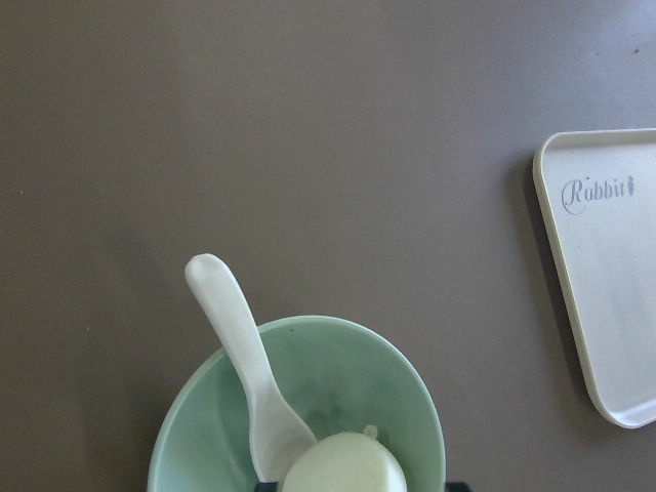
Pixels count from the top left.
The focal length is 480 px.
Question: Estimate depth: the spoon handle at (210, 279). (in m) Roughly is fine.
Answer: 0.21

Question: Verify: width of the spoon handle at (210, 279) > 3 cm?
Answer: No

